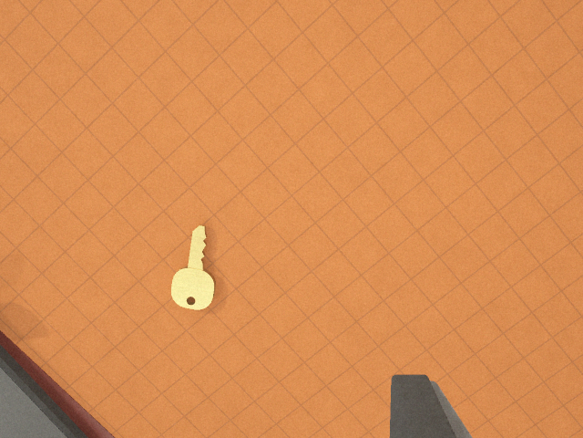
The surface at [401, 24] or the surface at [25, 411], farther from camera?
Answer:
The surface at [25, 411]
Find the distance between the surface at [526, 70] and the surface at [25, 411].
Answer:
0.263 m
Please give distance of the key seen at [194, 276] from the surface at [401, 24].
Answer:
0.135 m
How do the surface at [526, 70] and the surface at [146, 291] compare, which is closer to the camera?
Answer:
The surface at [526, 70]
More than 0.1 m between the camera and the surface at [261, 208]?
Answer:
Yes
From the surface at [345, 306], how far is the surface at [261, 208]?
Answer:
0.057 m
Range to the key seen at [194, 276]?
Answer:
0.208 m
